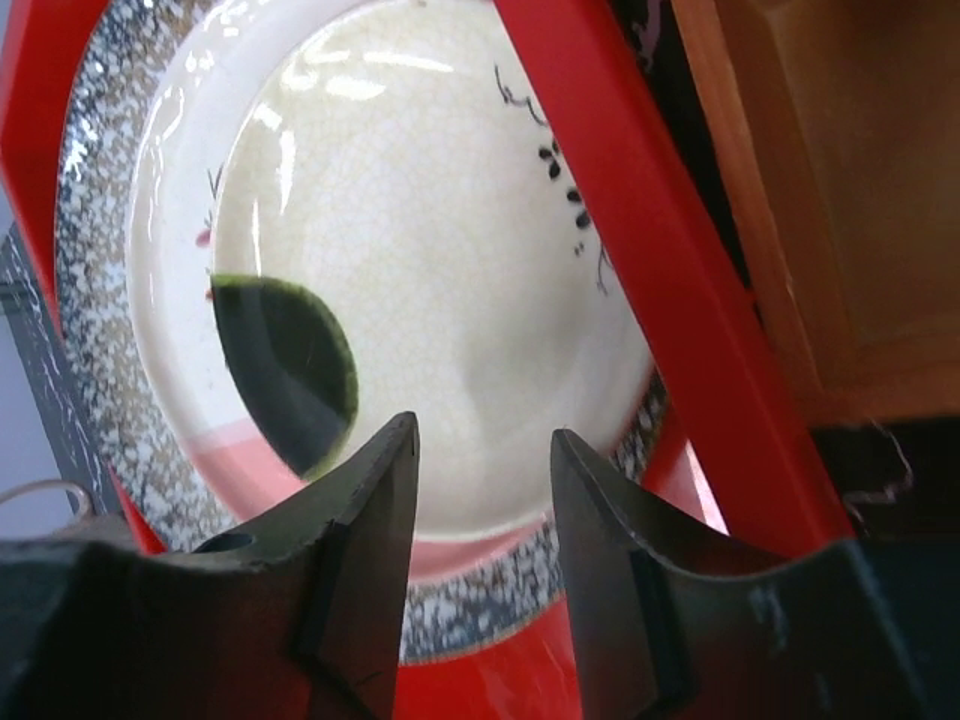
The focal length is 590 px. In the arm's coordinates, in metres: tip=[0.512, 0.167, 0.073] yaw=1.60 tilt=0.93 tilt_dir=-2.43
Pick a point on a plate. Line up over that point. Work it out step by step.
Plate: at (161, 59)
Where the gripper would land: (540, 418)
Error right in the image ≈ -0.168 m
Error up in the image ≈ 0.124 m
Image right, in the arm's axes = (cos(yaw), sin(yaw)) = (cos(1.60), sin(1.60)) = (-0.029, 1.000)
Image up, in the arm's axes = (-sin(yaw), cos(yaw)) = (-1.000, -0.029)
Move = error right * image right + error up * image up = -0.168 * (-0.029, 1.000) + 0.124 * (-1.000, -0.029) = (-0.119, -0.172) m
New position = tip + move = (0.512, 0.167) + (-0.119, -0.172) = (0.393, -0.005) m
Distance to move = sqrt((-0.119)^2 + (-0.172)^2) = 0.209 m
Lined up before the move (within 0.02 m)? 0.209 >= 0.02, so no
